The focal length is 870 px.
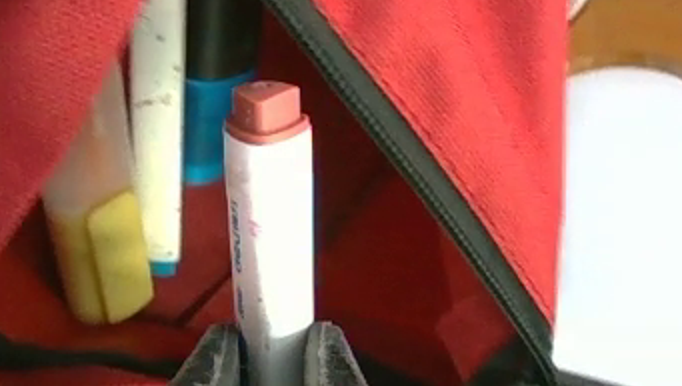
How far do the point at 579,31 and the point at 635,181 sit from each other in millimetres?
132

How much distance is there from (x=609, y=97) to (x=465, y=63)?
35.4cm

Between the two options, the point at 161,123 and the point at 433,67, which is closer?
the point at 433,67

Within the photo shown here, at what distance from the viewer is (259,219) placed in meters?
0.123

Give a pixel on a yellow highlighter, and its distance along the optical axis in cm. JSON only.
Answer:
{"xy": [99, 233], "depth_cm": 20.1}

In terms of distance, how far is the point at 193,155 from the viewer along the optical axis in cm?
22.6

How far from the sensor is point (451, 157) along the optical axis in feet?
0.492

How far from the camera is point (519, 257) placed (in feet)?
0.528

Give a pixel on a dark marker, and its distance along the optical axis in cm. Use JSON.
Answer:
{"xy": [219, 13], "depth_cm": 20.4}

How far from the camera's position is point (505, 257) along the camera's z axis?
158 mm

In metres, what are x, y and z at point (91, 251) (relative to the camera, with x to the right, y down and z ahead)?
(-0.059, 0.014, 0.204)

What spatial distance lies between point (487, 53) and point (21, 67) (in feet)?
0.276

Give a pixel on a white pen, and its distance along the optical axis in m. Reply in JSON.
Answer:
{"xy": [273, 263], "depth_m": 0.127}

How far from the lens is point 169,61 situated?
0.203 metres

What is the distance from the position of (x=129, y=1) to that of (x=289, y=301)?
0.161 ft

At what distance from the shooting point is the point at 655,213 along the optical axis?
0.415 m

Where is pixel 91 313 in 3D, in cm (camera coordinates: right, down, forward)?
(-6.2, 3.0, 21.0)

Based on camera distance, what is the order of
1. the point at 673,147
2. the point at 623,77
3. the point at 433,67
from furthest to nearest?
the point at 623,77
the point at 673,147
the point at 433,67

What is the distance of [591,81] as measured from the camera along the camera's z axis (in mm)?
501
